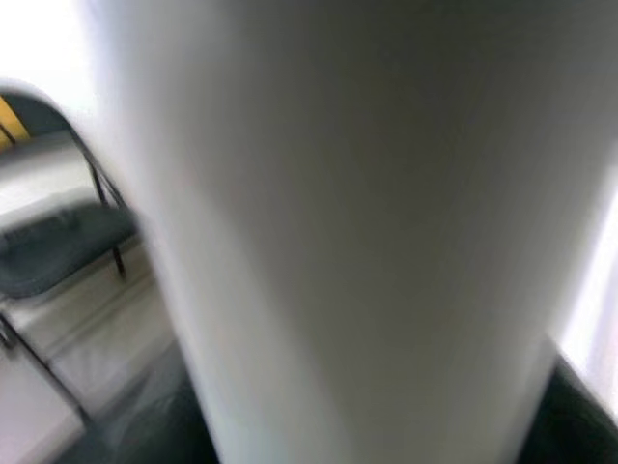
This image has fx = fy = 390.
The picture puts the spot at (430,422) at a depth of six centimetres.
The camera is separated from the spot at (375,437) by six centimetres.
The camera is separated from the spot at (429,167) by four centimetres.
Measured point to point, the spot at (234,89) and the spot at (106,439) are five centimetres apart.
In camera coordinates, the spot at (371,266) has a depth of five centimetres.
